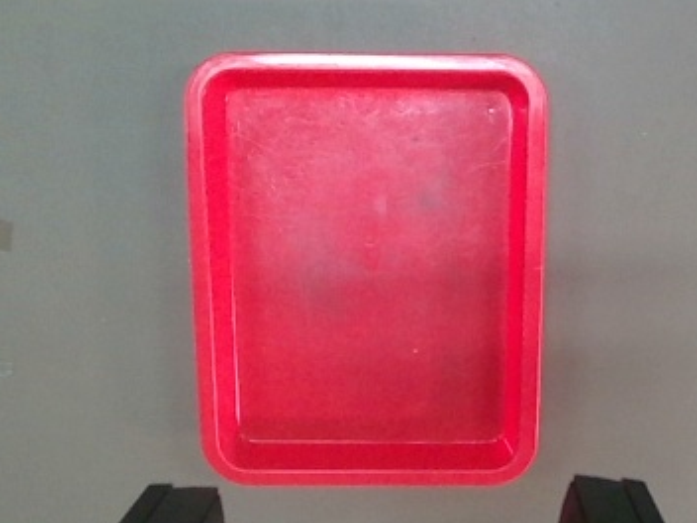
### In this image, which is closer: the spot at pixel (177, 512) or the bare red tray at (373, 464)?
the spot at pixel (177, 512)

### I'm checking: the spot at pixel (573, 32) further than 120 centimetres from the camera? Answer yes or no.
no

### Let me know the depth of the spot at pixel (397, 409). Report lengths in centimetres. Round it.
about 63 centimetres

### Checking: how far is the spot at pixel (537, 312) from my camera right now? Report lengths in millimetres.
about 572 millimetres

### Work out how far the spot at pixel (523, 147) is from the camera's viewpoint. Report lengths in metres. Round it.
about 0.56 metres

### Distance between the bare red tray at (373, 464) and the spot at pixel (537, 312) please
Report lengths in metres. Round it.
about 0.18 metres

